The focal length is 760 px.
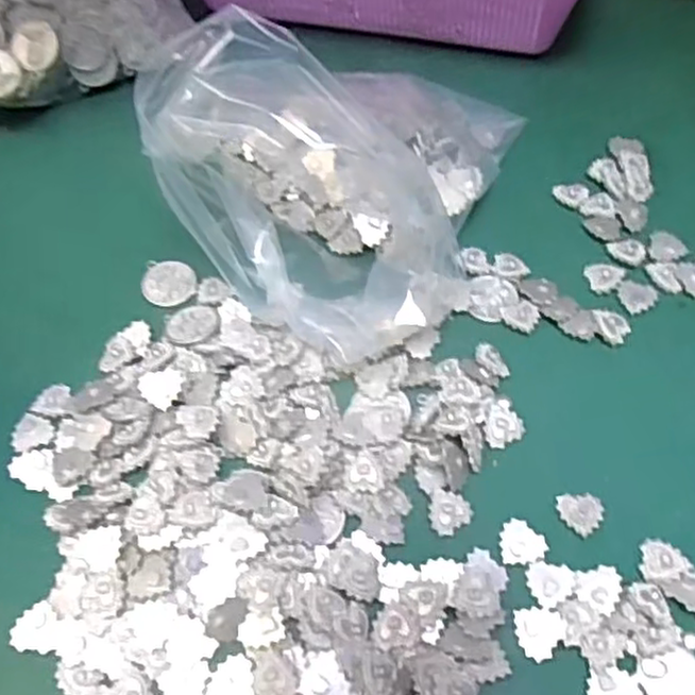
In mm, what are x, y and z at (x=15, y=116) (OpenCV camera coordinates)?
(-214, -149, 490)

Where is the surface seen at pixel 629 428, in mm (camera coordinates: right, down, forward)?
(135, 39, 364)

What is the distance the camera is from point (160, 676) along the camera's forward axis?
12.06 inches

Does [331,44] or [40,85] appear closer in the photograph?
[40,85]

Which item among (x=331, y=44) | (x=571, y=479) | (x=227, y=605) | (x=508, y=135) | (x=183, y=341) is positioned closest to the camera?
(x=227, y=605)

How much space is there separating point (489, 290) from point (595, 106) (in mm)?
168

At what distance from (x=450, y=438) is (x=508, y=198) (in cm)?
16.5

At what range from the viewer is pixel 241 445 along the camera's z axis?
1.177 feet

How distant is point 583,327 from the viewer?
0.388 metres

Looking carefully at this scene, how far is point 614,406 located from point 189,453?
0.205 m

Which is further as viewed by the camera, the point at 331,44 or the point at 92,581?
the point at 331,44

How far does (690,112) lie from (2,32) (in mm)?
425

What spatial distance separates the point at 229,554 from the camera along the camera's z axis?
1.064ft

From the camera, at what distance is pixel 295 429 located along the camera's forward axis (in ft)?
1.168

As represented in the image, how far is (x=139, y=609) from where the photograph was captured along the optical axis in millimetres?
316

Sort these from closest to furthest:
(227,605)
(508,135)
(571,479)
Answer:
(227,605) → (571,479) → (508,135)

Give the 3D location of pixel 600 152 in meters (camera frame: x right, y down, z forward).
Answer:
(0.152, -0.117, 0.459)

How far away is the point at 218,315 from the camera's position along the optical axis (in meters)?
0.399

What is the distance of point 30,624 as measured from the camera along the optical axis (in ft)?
1.041

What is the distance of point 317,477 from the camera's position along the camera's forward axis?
33.9 centimetres

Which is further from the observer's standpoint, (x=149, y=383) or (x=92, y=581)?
(x=149, y=383)

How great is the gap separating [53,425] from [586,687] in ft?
0.875
